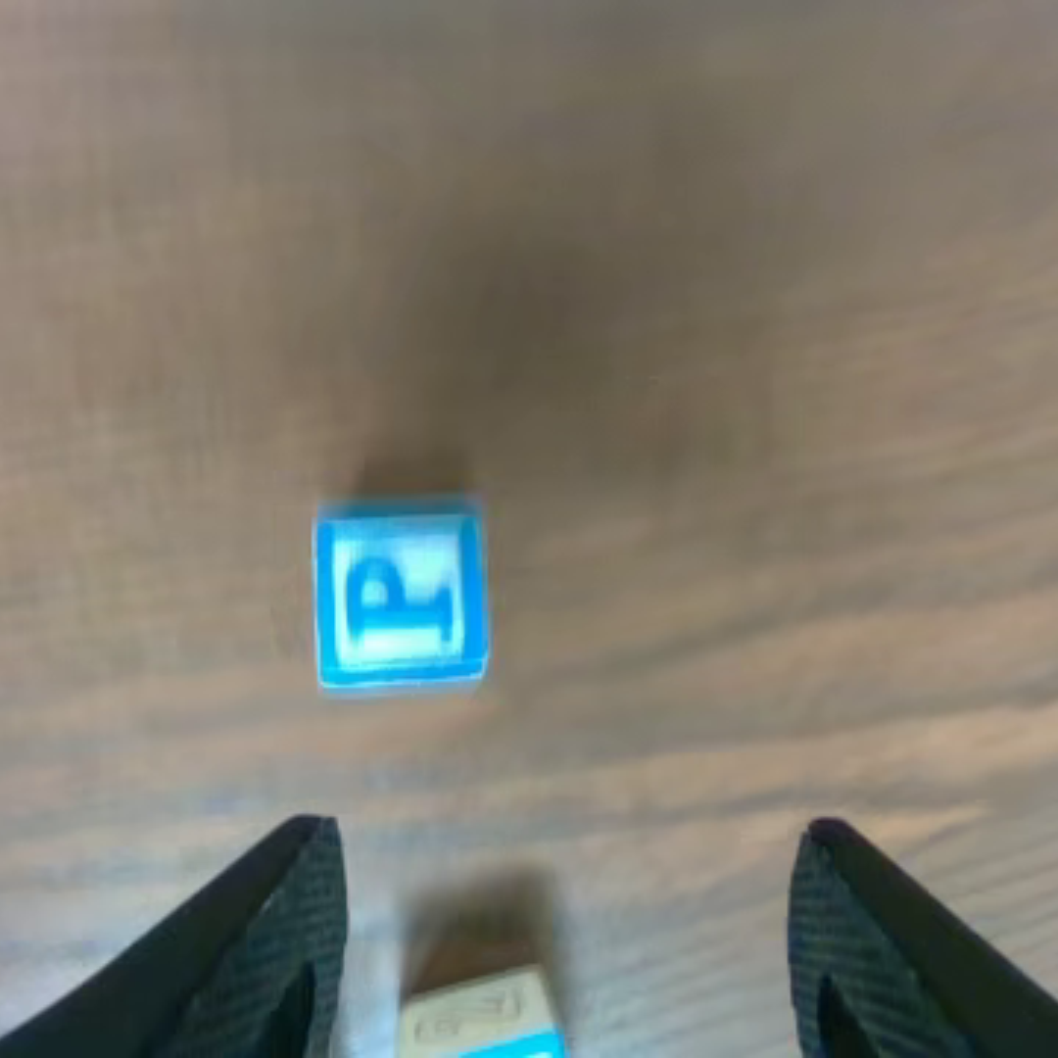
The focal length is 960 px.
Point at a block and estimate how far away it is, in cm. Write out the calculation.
Position in the image: (398, 562)
Opposite edges: (315, 595), (486, 595)
Span in the image = 486 − 315 = 171 px
Real span ≈ 3.1 cm
Depth = focal length × real span / span in the image = 960 × 3.1 / 171 = 17.4 cm
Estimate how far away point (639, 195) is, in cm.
21.9
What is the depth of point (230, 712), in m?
0.20
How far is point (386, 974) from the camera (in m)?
0.19
